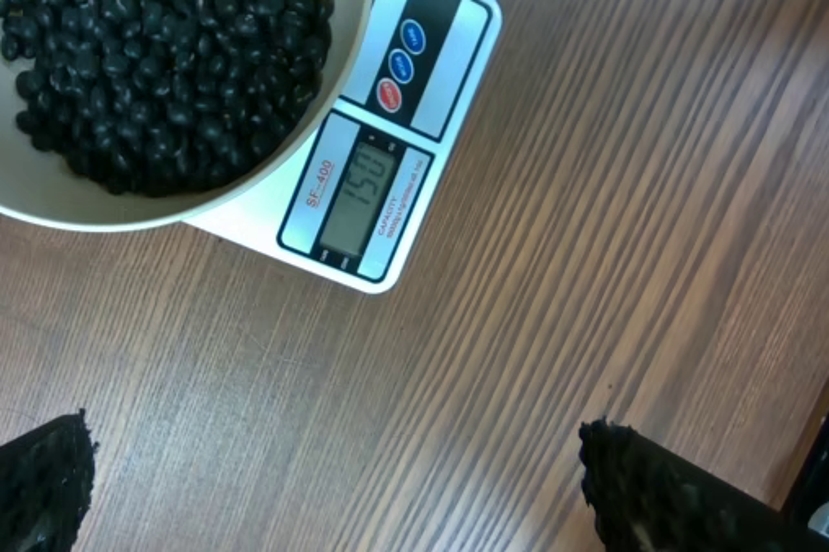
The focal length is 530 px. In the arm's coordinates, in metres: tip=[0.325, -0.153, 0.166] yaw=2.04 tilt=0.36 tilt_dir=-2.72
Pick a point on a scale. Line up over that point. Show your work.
Scale: at (333, 216)
Spot straight below the gripper: (342, 293)
Gap right in the picture ~ -0.004 m
Gap up in the picture ~ 0.040 m
Picture right, in the arm's axes = (cos(yaw), sin(yaw)) = (cos(2.04), sin(2.04)) = (-0.452, 0.892)
Picture up, in the arm's axes = (-sin(yaw), cos(yaw)) = (-0.892, -0.452)
Move = gap right * picture right + gap up * picture up = -0.004 * (-0.452, 0.892) + 0.040 * (-0.892, -0.452) = (-0.034, -0.022) m
New position = tip + move = (0.325, -0.153) + (-0.034, -0.022) = (0.291, -0.175) m
Distance to move = sqrt((-0.034)**2 + (-0.022)**2) = 0.040 m
Lined up to begin with (within 0.02 m)? 0.040 >= 0.02, so no
